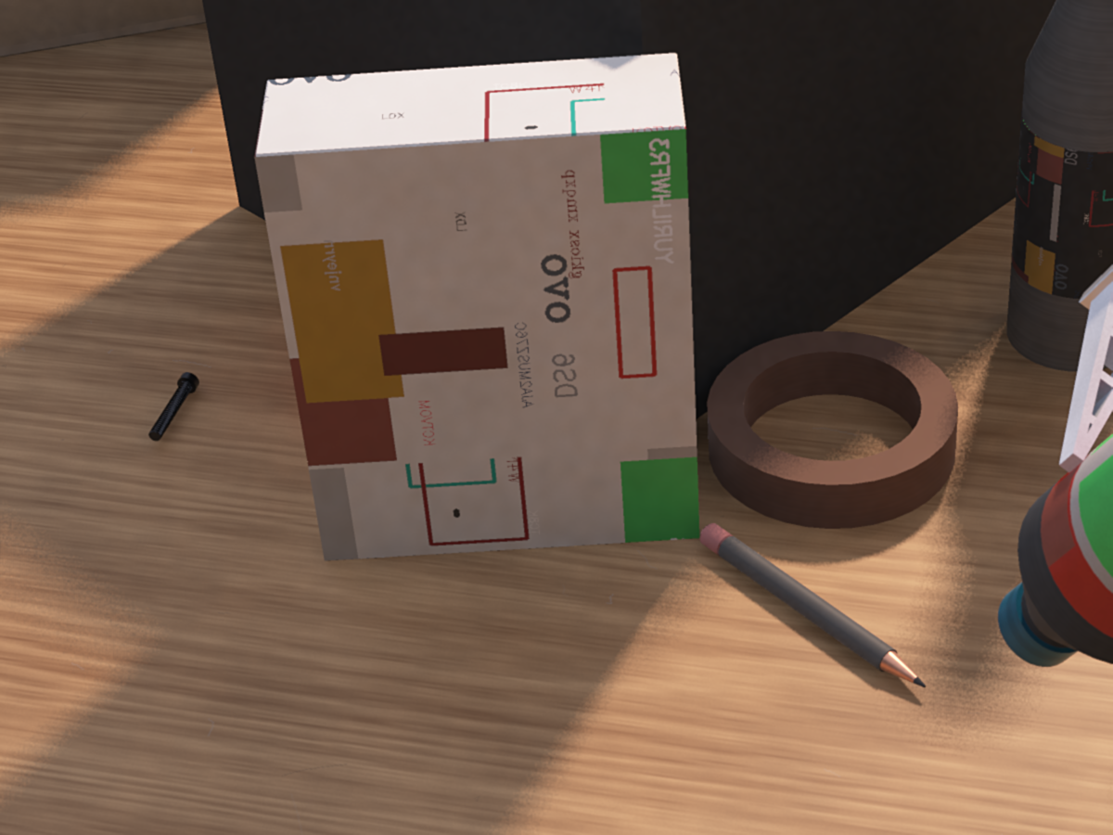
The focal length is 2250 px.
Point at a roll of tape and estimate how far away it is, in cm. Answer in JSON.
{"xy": [825, 481], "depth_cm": 92.4}
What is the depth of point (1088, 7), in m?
0.915
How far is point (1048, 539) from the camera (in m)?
0.712
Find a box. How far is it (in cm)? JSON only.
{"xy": [487, 302], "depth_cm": 86.1}
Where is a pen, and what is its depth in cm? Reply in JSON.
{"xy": [807, 603], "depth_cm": 89.0}
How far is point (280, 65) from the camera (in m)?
1.068
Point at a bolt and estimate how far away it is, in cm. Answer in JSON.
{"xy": [174, 404], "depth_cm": 102.4}
